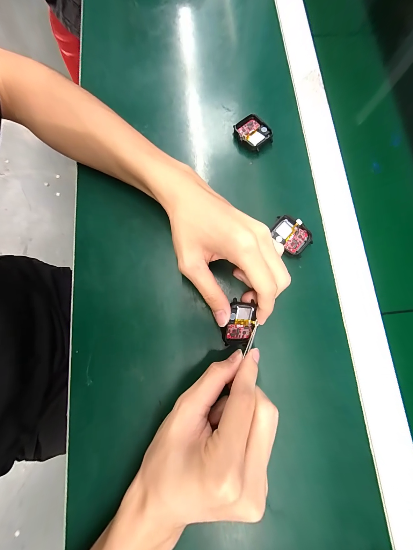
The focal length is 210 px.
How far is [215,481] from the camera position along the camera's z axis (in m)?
0.126

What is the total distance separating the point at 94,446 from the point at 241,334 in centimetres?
18.9

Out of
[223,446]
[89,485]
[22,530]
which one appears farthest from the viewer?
[22,530]

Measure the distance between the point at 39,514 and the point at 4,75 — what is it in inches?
53.38

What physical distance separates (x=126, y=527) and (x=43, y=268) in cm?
43.5

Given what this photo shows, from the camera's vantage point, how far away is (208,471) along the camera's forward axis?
13.0 centimetres

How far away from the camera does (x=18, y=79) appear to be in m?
0.225

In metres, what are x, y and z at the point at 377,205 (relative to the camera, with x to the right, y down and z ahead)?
(0.941, -0.381, 1.147)

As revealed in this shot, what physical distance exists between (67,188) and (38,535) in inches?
59.38

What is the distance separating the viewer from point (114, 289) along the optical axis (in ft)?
0.766

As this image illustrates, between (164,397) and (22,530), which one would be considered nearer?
(164,397)

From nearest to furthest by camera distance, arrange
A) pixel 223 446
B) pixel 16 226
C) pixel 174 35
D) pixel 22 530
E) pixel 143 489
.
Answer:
pixel 223 446 < pixel 143 489 < pixel 174 35 < pixel 22 530 < pixel 16 226

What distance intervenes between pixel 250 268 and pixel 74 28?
1.056 m

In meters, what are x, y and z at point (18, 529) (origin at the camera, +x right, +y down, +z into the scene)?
(-0.705, 0.954, 0.782)

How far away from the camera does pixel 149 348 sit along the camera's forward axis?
0.748 ft

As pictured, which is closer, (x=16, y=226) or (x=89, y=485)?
(x=89, y=485)

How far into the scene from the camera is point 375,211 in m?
1.158

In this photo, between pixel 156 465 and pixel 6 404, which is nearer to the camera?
pixel 156 465

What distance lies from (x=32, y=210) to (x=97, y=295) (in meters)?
1.208

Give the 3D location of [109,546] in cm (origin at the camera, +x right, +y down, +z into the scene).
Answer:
(-7.1, 19.9, 15.3)

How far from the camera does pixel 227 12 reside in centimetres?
31.7

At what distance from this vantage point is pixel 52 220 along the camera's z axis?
1076 mm

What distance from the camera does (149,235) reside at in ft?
0.815
